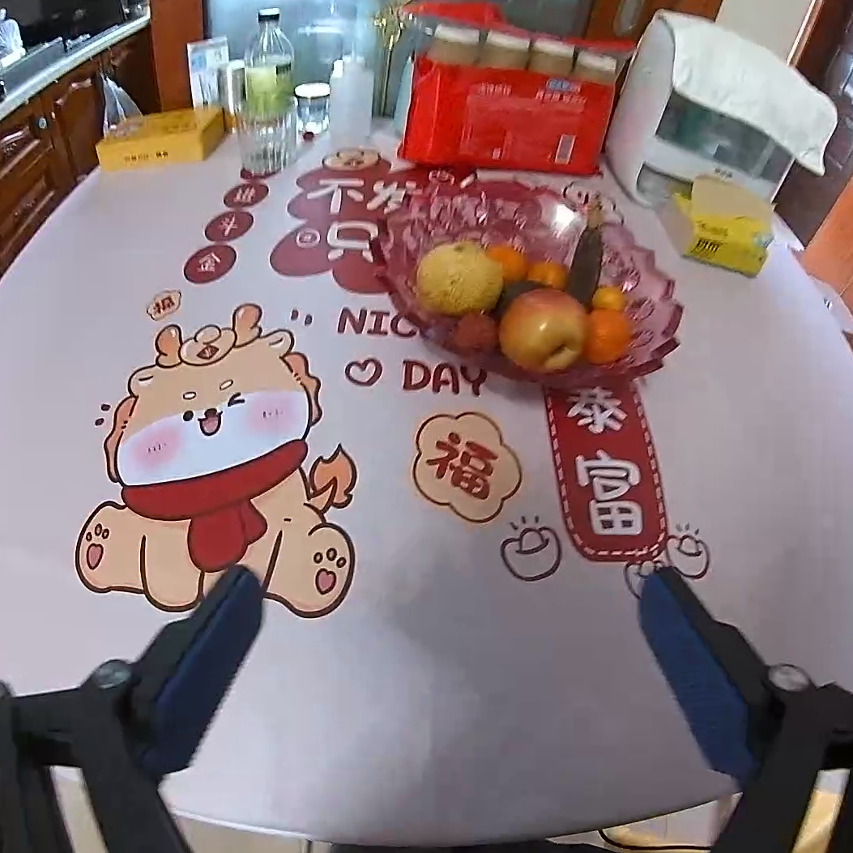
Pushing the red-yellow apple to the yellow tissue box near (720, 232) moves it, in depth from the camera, farther
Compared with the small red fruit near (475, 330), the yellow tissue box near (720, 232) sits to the right in the photo.
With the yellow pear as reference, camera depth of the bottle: farther.
